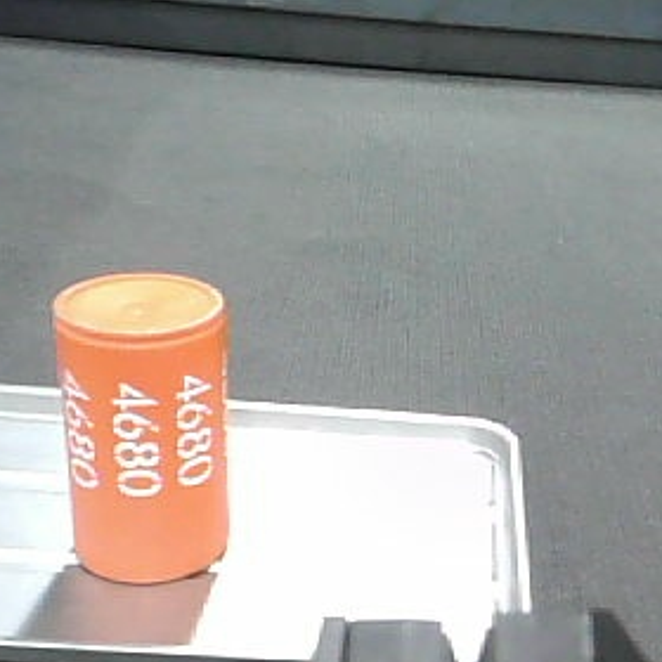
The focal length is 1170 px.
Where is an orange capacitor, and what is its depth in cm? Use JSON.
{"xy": [140, 426], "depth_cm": 32.2}
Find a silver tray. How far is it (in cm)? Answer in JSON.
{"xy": [386, 559], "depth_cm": 36.1}
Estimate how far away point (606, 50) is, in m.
1.014
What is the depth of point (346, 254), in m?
0.610
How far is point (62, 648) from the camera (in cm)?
30.7
